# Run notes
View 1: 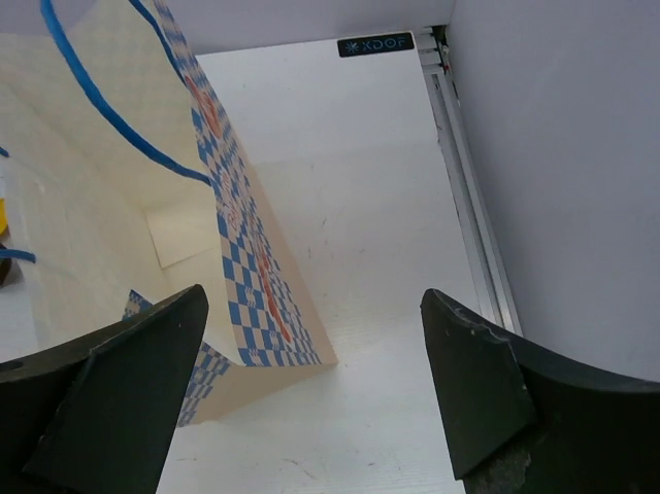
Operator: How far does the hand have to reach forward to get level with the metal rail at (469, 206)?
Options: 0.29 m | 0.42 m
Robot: 0.29 m
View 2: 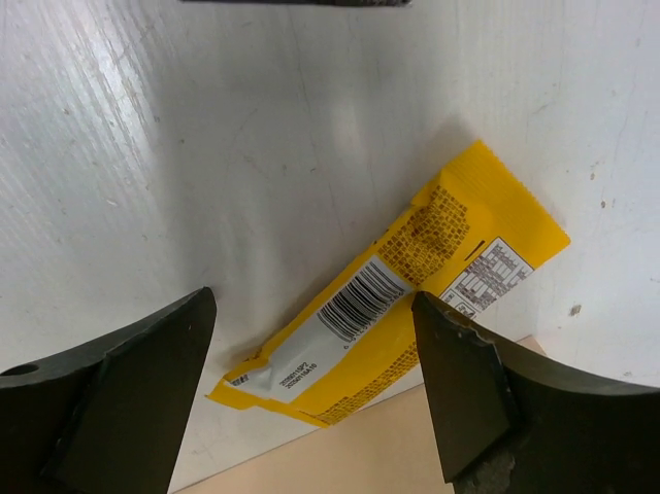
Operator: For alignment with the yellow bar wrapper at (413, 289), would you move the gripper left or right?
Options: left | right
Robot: right
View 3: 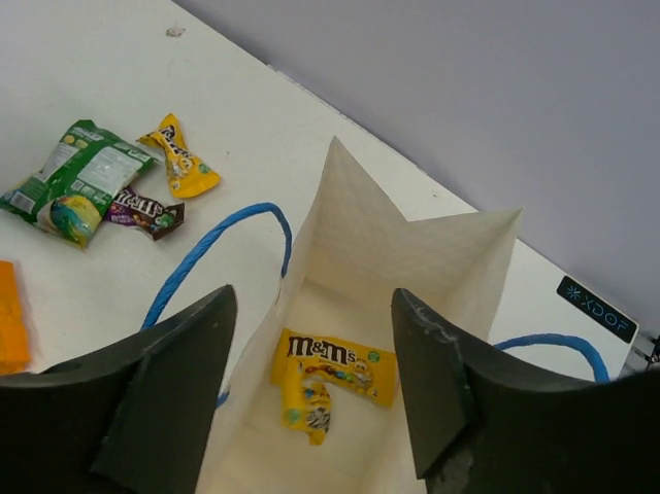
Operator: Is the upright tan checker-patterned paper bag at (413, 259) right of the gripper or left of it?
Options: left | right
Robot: right
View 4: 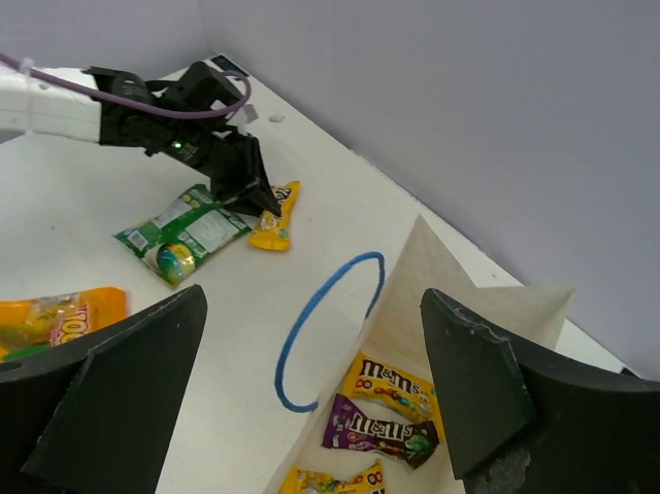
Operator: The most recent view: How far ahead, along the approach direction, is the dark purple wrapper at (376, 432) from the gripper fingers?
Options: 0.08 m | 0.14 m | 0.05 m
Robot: 0.05 m
